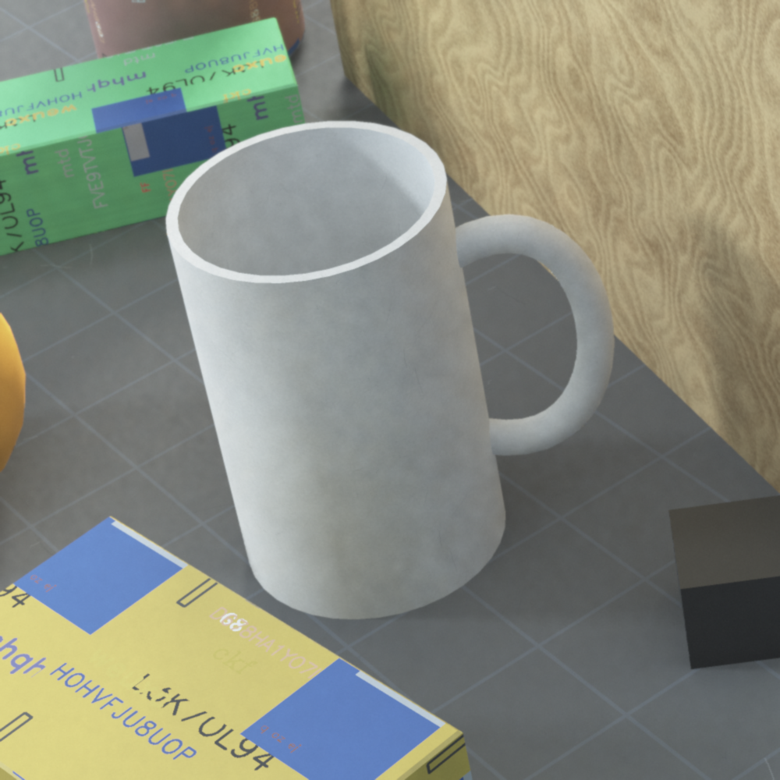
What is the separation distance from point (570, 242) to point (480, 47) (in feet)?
0.455

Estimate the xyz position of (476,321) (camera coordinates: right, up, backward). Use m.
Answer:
(0.026, 0.021, -0.875)

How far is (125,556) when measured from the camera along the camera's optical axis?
701 millimetres

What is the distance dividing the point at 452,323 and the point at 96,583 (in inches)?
4.60

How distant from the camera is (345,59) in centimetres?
99.4

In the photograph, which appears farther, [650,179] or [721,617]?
[650,179]

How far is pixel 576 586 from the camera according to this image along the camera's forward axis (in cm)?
77.2

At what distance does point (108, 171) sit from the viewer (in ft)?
3.063

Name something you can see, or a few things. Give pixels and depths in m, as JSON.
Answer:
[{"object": "mug", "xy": [361, 362], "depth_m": 0.725}]

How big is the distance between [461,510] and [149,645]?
0.124 meters

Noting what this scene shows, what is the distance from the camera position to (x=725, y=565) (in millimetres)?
728

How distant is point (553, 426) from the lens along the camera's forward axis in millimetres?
778

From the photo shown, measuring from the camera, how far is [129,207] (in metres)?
0.943

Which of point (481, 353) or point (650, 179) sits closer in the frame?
point (650, 179)

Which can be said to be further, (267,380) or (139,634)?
(267,380)

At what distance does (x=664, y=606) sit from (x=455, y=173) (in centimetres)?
22.1

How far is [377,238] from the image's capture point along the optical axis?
0.782 m

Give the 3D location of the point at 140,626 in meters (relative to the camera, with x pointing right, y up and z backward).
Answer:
(-0.059, -0.055, -0.679)
